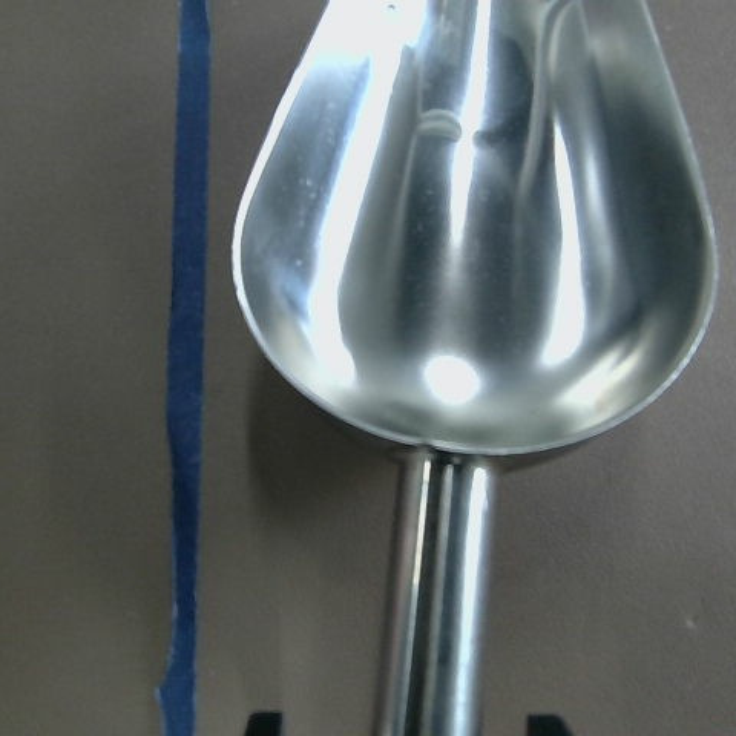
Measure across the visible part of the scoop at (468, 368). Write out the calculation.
True size ≈ 9.2 cm
Edges: (278, 368), (681, 368)
Size in pixels = 681 - 278 = 403 px
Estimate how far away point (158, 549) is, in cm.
18.1
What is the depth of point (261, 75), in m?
0.208
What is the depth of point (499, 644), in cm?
16.9
